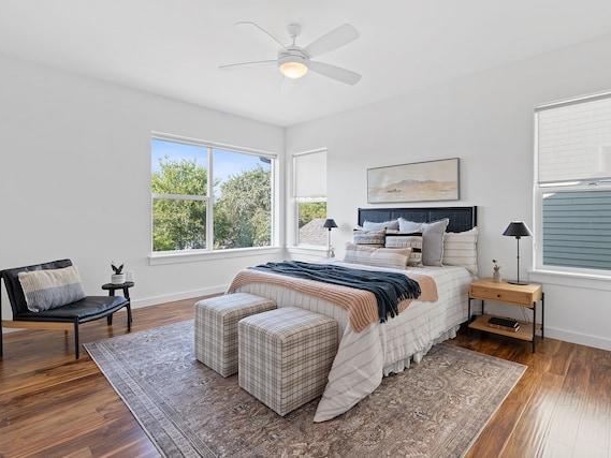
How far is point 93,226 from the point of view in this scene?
13.1ft

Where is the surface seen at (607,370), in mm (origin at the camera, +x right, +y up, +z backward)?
(2374, -1114, -2456)

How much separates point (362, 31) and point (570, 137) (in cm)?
226

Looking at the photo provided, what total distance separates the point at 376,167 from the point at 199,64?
8.42 ft

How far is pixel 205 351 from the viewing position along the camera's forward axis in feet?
8.73

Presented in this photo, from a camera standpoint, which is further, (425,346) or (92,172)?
(92,172)

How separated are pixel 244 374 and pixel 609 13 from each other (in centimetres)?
393

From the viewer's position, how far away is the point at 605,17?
2545 mm

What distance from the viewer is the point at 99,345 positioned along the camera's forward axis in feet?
10.1

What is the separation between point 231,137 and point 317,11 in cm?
297

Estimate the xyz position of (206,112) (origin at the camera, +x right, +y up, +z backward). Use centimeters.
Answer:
(-147, 175, -493)

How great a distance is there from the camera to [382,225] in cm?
415

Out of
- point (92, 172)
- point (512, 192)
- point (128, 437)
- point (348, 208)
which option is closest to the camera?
point (128, 437)

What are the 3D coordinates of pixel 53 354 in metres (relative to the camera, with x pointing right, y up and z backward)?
(-2.20, -1.10, -2.94)

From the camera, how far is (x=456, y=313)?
3.20m

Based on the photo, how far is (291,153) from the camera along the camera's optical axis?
5922 mm

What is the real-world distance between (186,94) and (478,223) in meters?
4.03

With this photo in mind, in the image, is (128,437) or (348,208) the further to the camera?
(348,208)

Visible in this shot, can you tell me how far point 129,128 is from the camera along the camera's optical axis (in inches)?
167

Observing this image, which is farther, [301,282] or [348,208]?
[348,208]

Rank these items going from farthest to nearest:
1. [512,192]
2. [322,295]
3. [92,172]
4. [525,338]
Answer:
[92,172] → [512,192] → [525,338] → [322,295]

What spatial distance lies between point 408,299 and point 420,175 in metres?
2.12

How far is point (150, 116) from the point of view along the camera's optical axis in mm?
4401
